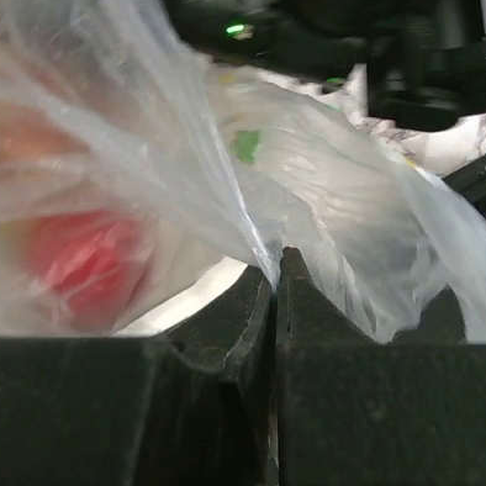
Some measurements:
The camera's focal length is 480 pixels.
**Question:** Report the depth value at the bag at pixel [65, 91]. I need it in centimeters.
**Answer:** 27.6 centimeters

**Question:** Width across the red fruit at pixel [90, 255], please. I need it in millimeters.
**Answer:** 70 millimeters

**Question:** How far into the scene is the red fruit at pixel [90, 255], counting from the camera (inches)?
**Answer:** 12.1 inches

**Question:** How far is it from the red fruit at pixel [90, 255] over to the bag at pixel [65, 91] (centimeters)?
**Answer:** 10.3 centimeters

